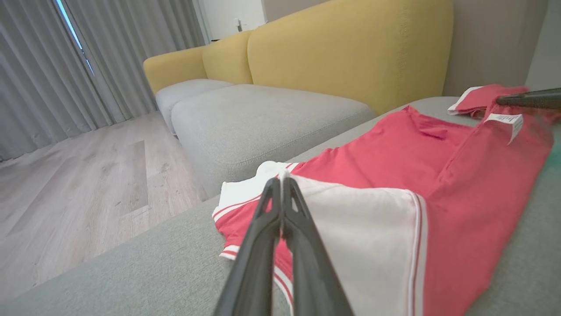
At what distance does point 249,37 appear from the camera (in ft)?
4.551

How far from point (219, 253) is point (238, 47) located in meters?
1.605

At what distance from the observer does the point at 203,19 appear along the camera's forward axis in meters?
2.716

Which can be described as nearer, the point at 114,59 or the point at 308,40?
the point at 308,40

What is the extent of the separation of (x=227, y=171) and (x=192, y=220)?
0.225 m

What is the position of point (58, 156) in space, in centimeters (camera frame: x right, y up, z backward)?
(-222.1, 10.6, -203.0)

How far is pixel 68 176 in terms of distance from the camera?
4.940ft

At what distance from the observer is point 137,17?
2.585m

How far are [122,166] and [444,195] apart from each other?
183.4 centimetres

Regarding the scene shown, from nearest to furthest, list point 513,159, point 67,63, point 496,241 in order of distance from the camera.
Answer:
point 496,241, point 513,159, point 67,63

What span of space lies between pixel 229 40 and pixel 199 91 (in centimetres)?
51.1

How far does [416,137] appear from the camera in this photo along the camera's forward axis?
0.348 metres

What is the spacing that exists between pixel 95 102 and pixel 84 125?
0.342 m

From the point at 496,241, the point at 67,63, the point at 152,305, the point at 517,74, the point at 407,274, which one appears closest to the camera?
the point at 407,274

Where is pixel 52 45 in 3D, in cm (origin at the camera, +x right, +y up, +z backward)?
(-262.0, 139.9, -227.8)

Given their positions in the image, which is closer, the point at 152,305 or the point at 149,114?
the point at 152,305

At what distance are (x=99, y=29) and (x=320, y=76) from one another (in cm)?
308.6

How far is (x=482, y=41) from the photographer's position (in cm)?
65.3

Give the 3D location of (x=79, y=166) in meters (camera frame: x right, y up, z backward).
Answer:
(-1.615, 0.001, -1.651)

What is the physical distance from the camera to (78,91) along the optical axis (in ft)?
8.357

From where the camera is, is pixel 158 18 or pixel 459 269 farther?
pixel 158 18

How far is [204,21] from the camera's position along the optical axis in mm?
2688

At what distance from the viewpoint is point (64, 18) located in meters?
2.247
